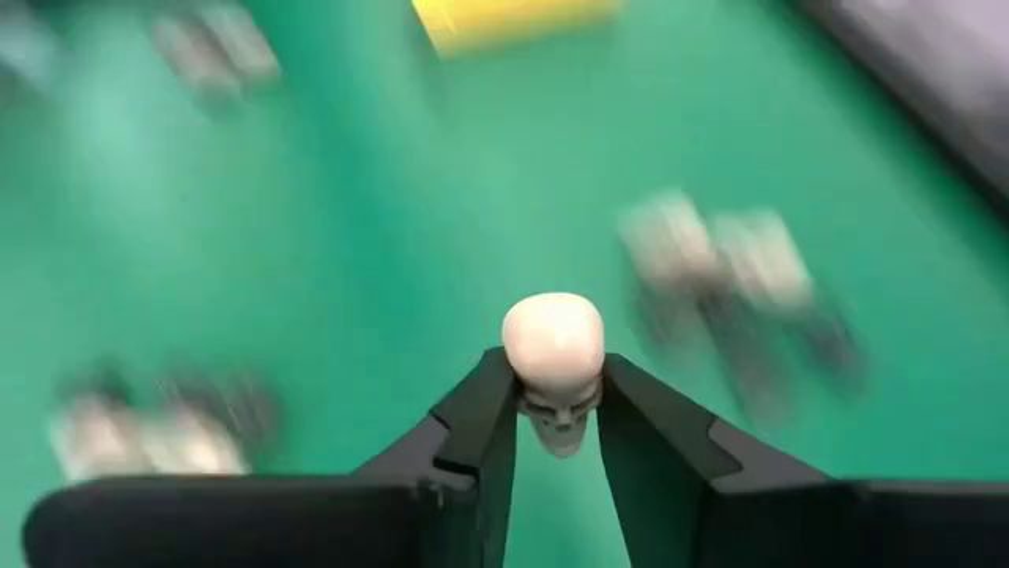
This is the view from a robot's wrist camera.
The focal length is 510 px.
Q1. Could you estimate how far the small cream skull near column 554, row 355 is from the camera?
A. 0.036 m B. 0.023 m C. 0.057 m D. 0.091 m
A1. D

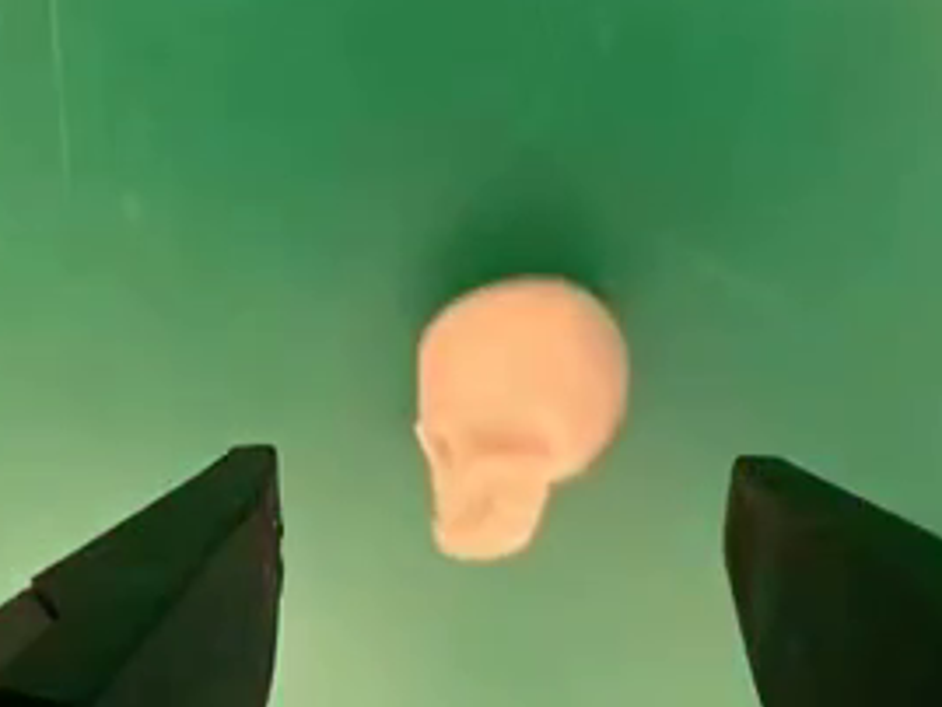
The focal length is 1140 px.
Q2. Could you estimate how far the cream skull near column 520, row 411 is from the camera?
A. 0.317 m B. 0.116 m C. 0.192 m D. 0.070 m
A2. B

